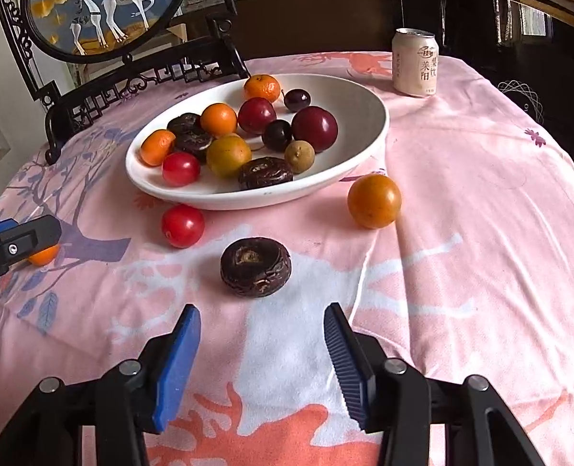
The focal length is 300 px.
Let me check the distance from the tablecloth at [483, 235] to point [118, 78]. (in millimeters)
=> 559 millimeters
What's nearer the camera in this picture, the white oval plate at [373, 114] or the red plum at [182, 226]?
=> the red plum
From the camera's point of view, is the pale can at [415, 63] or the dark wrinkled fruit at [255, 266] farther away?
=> the pale can
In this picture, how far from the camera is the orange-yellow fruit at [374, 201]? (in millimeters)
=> 179 millimeters
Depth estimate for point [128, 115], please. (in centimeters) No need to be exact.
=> 43 centimeters
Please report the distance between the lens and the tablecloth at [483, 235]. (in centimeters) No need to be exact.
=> 18 centimeters
